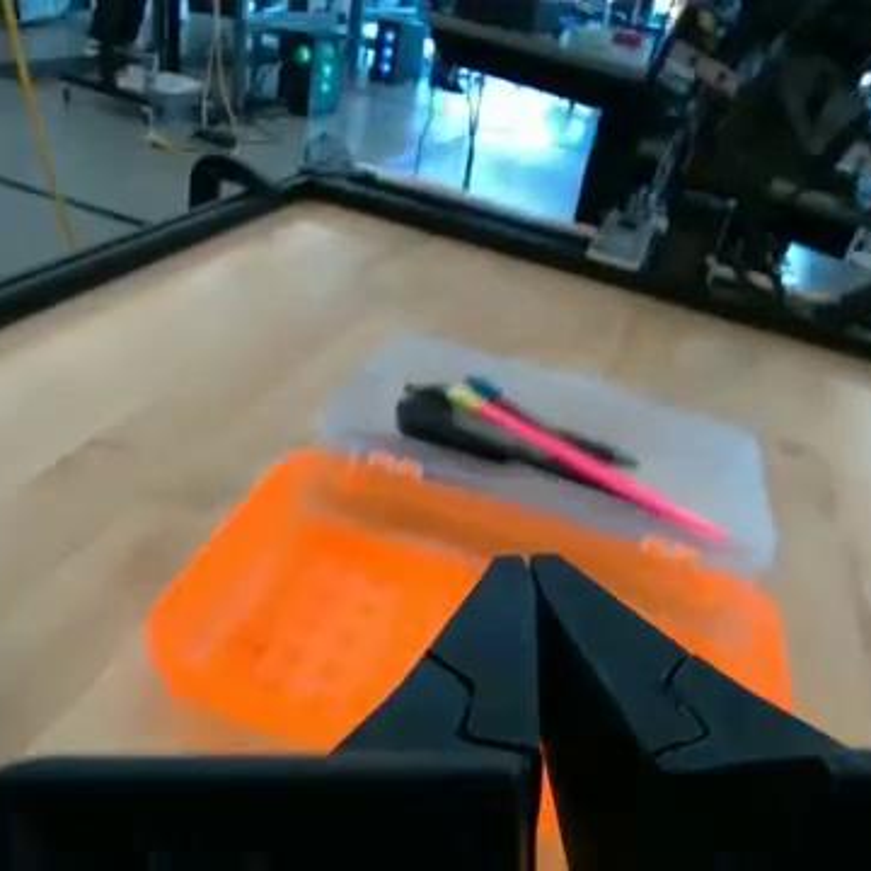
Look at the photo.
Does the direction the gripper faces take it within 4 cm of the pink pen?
no

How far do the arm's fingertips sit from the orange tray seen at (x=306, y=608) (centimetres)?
21.3

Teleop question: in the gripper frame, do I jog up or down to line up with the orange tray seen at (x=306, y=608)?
down

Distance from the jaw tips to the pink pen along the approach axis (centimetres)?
27.7

